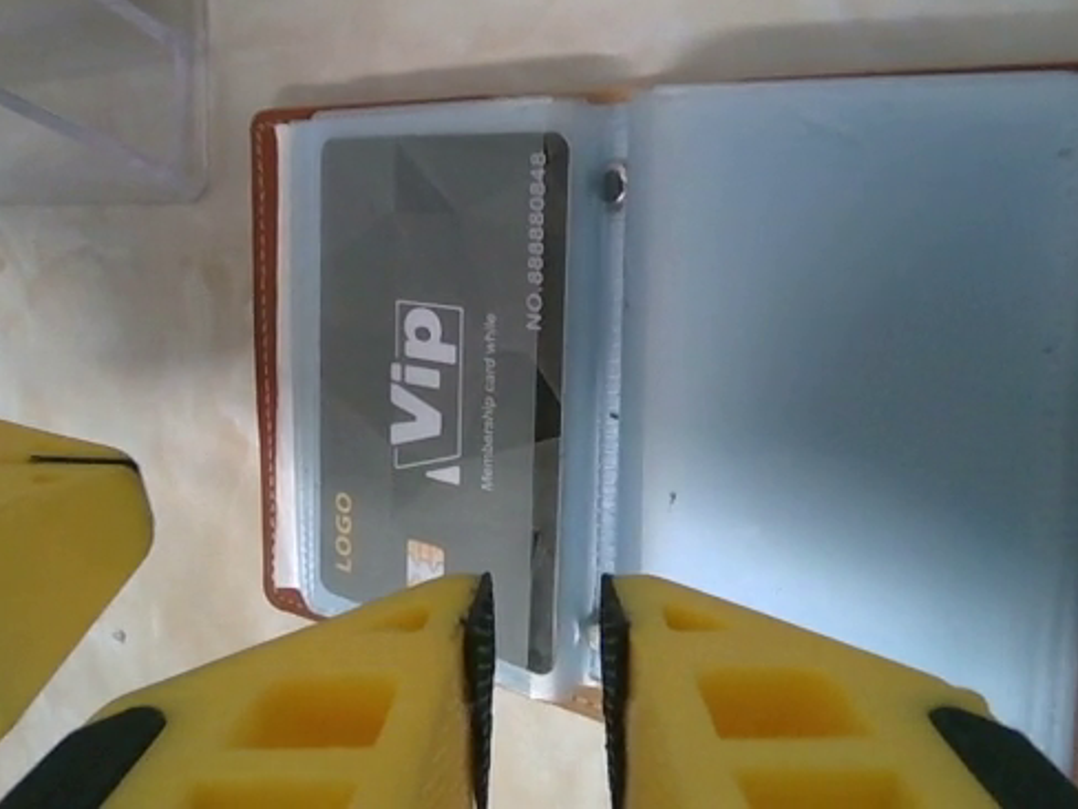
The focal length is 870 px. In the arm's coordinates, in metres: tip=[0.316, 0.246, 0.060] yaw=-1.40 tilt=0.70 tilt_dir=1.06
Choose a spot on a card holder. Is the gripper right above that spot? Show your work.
Card holder: pixel (893, 356)
Going straight down, the gripper lands at: (685, 530)
Gap right in the image ≈ 0.028 m
Gap up in the image ≈ 0.026 m
Image right, in the arm's axes = (cos(yaw), sin(yaw)) = (cos(-1.40), sin(-1.40)) = (0.170, -0.985)
Image up, in the arm's axes = (-sin(yaw), cos(yaw)) = (0.985, 0.170)
Move = gap right × image right + gap up × image up = 0.028 × (0.170, -0.985) + 0.026 × (0.985, 0.170) = (0.030, -0.023) m
New position = tip + move = (0.316, 0.246) + (0.030, -0.023) = (0.346, 0.223) m
Length of the move = √(0.030² + (-0.023)²) = 0.038 m
Lined up (within 0.02 m)? 0.038 ≥ 0.02, so no
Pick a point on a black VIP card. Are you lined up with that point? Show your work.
Black VIP card: pixel (442, 224)
Going straight down, the gripper lands at: (685, 530)
Gap right in the image ≈ -0.042 m
Gap up in the image ≈ 0.044 m
Image right, in the arm's axes = (cos(yaw), sin(yaw)) = (cos(-1.40), sin(-1.40)) = (0.170, -0.985)
Image up, in the arm's axes = (-sin(yaw), cos(yaw)) = (0.985, 0.170)
Move = gap right × image right + gap up × image up = -0.042 × (0.170, -0.985) + 0.044 × (0.985, 0.170) = (0.036, 0.049) m
New position = tip + move = (0.316, 0.246) + (0.036, 0.049) = (0.352, 0.295) m
Length of the move = √(0.036² + 0.049²) = 0.061 m
Lined up (within 0.02 m)? 0.061 ≥ 0.02, so no
